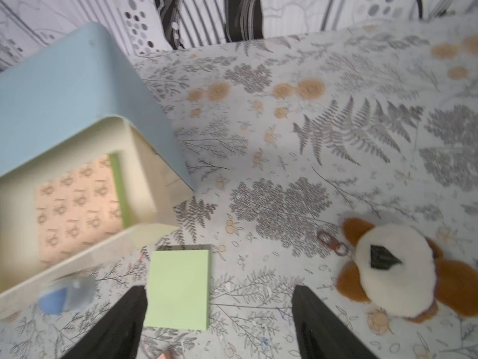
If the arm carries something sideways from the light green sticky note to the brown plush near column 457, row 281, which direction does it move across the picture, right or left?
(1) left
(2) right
(2) right
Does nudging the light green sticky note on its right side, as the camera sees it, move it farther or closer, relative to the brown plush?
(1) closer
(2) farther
(2) farther
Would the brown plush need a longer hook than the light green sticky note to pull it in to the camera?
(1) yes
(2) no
(2) no
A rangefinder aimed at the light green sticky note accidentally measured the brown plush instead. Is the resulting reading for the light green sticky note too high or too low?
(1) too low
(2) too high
(1) too low
